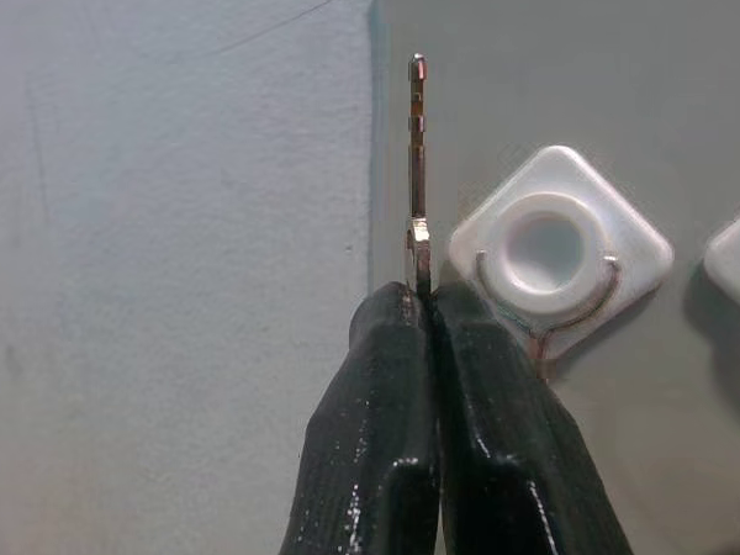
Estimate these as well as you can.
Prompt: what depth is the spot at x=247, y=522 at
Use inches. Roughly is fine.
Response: 8 in from the camera.

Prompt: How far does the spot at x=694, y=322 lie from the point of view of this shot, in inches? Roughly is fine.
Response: The spot at x=694, y=322 sits about 4 in away.

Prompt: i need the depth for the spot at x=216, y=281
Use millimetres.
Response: Approximately 198 mm.

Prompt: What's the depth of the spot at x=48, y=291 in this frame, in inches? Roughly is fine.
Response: Roughly 10 in from the viewpoint.

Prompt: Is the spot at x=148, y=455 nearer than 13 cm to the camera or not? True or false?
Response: False

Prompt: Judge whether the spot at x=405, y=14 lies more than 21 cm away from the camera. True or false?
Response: False

